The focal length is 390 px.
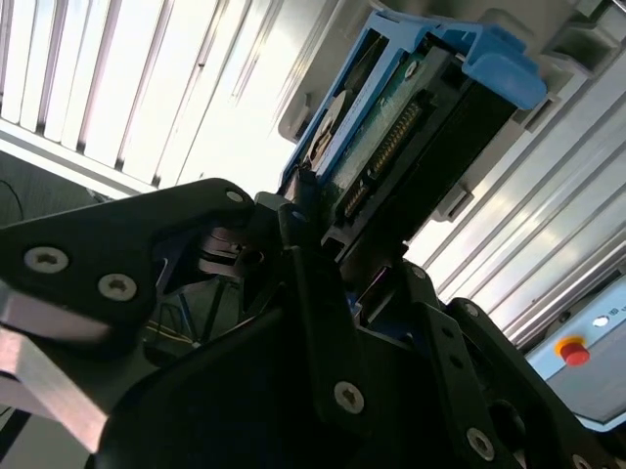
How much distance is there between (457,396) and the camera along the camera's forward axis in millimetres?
77

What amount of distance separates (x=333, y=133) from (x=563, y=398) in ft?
1.910

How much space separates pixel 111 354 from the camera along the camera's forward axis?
6.5 cm

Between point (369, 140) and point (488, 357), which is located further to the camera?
point (369, 140)

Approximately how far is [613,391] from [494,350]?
1.993 ft

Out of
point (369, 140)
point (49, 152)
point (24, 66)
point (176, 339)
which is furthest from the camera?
point (176, 339)

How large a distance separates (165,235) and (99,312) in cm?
2.7

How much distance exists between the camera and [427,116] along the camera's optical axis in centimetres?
10.5

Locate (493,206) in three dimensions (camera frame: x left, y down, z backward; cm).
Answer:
(-20.0, -2.9, -42.5)

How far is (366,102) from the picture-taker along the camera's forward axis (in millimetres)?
146

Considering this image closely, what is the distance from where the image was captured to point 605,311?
17.81 inches

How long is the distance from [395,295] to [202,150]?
1.068 feet

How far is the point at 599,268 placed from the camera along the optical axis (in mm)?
465

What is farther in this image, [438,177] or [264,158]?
[264,158]

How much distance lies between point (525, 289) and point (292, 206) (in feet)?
1.524

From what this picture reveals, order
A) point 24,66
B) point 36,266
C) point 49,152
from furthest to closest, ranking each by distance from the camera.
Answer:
point 49,152 → point 24,66 → point 36,266

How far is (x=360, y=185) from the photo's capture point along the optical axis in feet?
0.389

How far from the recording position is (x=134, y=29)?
0.337 meters

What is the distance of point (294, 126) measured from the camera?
37.3 centimetres

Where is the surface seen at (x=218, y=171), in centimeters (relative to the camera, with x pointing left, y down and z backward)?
(9.7, -6.5, -40.9)

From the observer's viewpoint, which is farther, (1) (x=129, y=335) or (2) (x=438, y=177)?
(2) (x=438, y=177)

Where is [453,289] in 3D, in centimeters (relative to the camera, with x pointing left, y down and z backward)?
(-18.0, 7.2, -48.9)

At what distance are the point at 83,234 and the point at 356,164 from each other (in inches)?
3.34
